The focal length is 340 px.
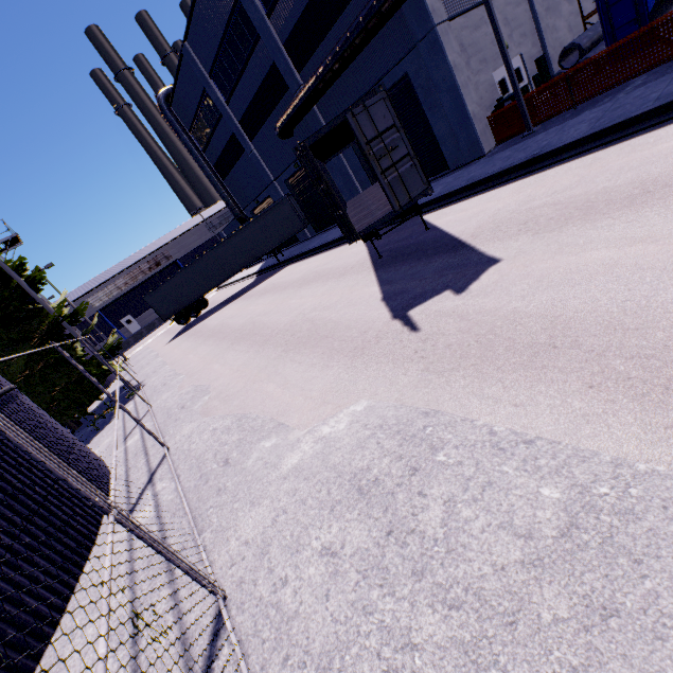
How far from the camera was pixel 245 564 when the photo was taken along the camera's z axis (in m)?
3.65

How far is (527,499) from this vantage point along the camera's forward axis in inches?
103

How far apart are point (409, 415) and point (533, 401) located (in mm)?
1357

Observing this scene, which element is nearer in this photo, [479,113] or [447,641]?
[447,641]

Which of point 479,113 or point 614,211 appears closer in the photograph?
point 614,211

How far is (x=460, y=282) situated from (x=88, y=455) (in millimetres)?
9400

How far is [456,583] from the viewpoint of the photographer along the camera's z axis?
7.94 ft

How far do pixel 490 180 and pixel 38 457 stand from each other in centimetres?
1244

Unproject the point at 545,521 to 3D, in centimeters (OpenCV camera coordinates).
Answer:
(149, 133, 243)

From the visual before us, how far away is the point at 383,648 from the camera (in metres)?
2.35

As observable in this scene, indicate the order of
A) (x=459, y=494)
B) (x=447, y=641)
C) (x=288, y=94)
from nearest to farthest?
(x=447, y=641) < (x=459, y=494) < (x=288, y=94)

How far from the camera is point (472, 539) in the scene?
8.53 feet

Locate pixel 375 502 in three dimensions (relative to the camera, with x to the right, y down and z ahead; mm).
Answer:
(386, 1645, 3359)

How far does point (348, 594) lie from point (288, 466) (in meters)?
2.00

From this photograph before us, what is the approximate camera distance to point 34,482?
226 inches

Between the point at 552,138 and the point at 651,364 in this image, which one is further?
the point at 552,138

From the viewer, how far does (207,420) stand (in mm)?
7970

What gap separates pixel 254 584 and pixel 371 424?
6.92ft

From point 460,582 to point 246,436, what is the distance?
4.39 meters

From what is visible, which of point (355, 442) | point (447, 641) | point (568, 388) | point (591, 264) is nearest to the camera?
point (447, 641)

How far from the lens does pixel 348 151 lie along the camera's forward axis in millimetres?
19637

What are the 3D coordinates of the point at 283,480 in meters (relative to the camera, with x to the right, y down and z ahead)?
(-0.69, 1.88, 4.44)

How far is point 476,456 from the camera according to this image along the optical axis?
10.4 ft
